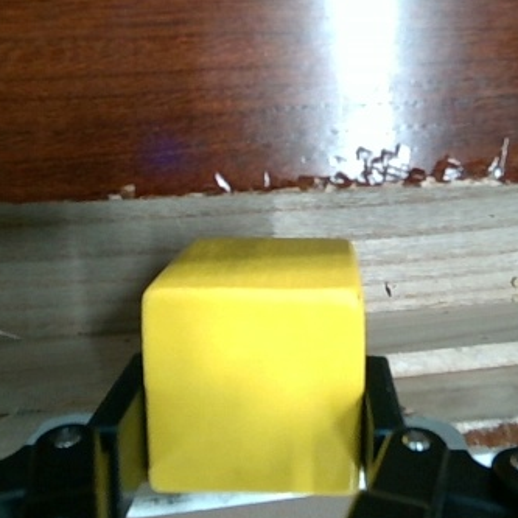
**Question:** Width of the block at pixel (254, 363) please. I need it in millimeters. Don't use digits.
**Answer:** forty-nine millimetres

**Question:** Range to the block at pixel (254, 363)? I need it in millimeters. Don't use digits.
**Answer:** one hundred thirty-three millimetres

